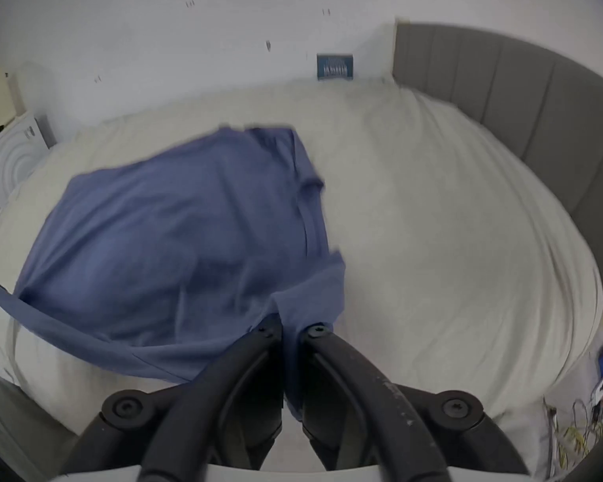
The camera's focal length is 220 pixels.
camera-to-spot at (469, 207) distance (millimeters) = 274
camera-to-spot at (102, 242) distance (millimeters) = 263
camera-to-spot at (188, 264) distance (millimeters) = 238
